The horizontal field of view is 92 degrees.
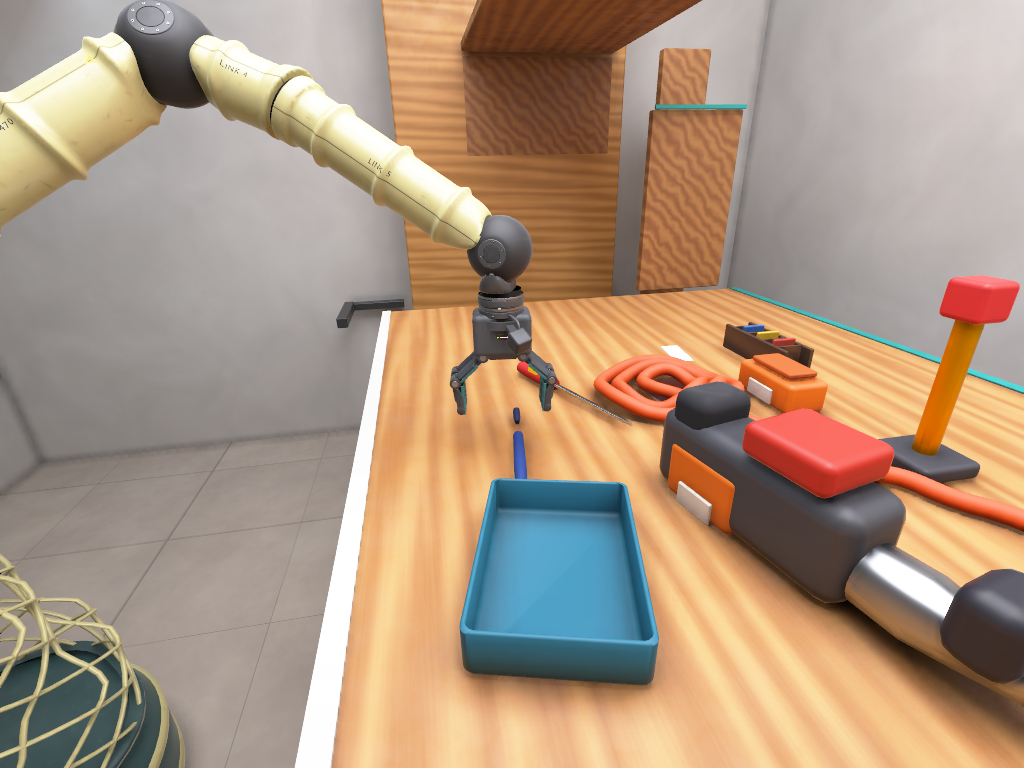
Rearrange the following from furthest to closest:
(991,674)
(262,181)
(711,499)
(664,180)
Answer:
(262,181)
(664,180)
(711,499)
(991,674)

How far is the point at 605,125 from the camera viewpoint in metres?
1.87

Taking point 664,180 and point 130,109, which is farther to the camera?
point 664,180

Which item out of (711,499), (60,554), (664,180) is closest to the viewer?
(711,499)

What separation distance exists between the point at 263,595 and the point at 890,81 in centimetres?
256.4

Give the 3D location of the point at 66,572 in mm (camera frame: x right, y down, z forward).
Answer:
(-1452, 614, 1609)

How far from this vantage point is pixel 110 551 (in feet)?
5.56

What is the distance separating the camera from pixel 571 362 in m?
1.09

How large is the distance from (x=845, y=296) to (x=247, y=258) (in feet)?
7.81

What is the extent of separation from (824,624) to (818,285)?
1879 mm

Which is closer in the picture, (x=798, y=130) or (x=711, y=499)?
(x=711, y=499)

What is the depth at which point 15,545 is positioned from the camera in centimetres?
173.4

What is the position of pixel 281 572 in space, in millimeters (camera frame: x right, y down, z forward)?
(-742, 607, 1588)

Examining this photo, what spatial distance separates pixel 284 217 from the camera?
2.04 metres

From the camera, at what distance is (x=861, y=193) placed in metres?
1.74

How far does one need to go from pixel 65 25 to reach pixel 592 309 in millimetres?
2049

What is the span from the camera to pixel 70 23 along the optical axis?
169.3 cm

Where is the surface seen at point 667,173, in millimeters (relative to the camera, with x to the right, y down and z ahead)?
(492, -666, 1562)

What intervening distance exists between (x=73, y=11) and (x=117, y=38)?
1.75 metres

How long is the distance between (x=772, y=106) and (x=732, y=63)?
258 millimetres

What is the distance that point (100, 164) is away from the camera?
6.101 feet

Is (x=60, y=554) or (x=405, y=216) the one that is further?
(x=60, y=554)

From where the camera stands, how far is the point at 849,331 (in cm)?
123.6
